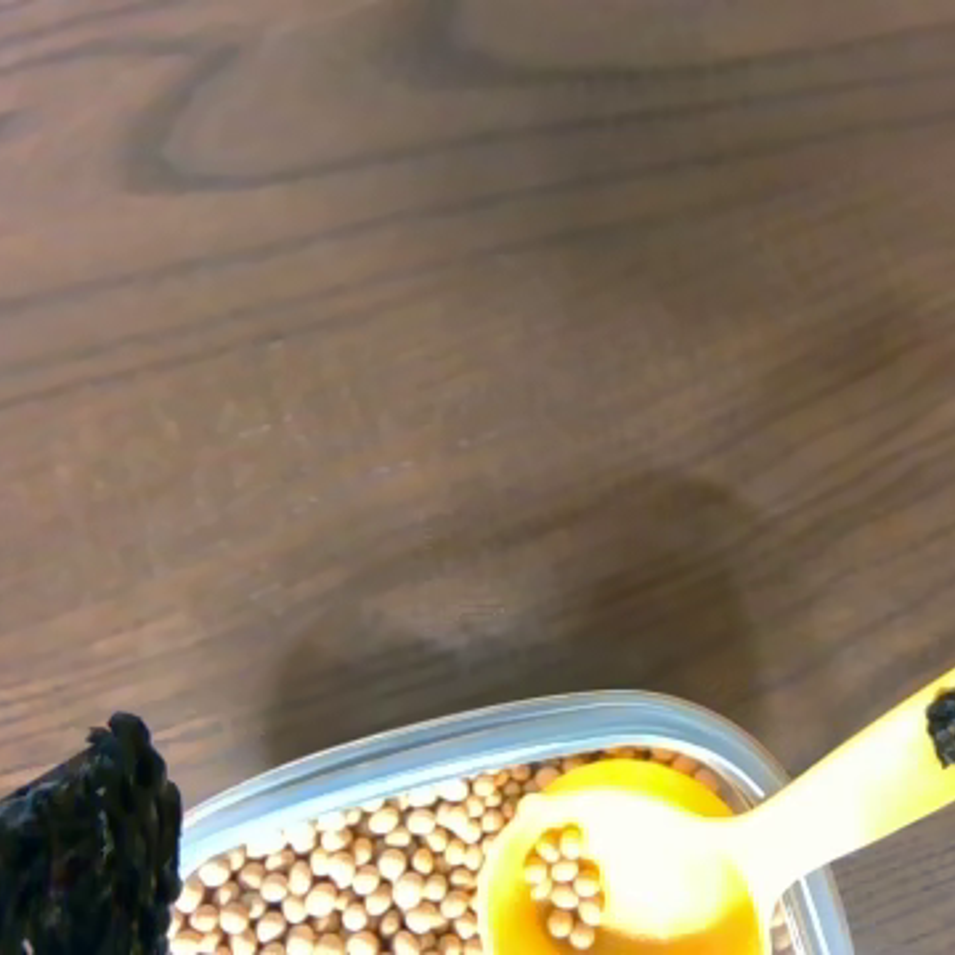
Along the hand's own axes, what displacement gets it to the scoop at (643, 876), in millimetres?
right by 15 mm; down by 83 mm; forward by 59 mm
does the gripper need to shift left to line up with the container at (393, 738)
yes
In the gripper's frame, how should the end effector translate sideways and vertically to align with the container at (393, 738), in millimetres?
left by 39 mm; down by 60 mm
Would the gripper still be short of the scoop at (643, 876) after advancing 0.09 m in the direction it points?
no
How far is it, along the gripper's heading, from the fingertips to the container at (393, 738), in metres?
approx. 0.076 m
